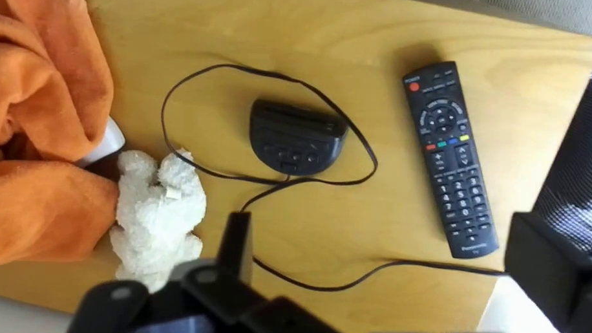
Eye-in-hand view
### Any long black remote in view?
Yes

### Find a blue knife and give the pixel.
The camera can't see the blue knife from here.

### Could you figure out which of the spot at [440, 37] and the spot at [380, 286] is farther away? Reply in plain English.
Depth comparison of the spot at [440, 37] and the spot at [380, 286]: the farther is the spot at [380, 286].

